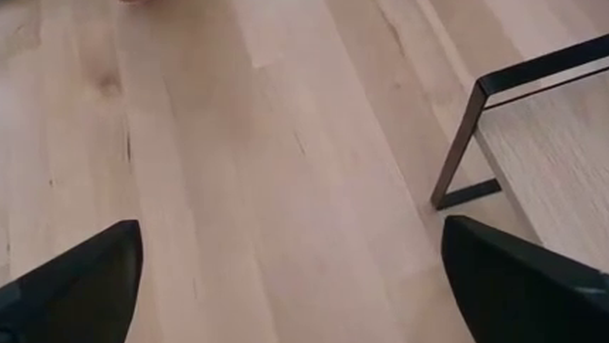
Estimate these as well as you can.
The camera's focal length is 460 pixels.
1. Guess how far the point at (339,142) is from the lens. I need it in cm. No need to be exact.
That's 43 cm.
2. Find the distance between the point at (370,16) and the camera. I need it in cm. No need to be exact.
Maybe 48 cm.
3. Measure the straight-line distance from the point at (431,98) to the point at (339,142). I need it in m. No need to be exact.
That's roughly 0.09 m.
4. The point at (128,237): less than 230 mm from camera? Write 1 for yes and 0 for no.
1
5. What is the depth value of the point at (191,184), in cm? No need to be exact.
It's roughly 43 cm from the lens.
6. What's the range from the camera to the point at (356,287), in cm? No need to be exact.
About 38 cm.
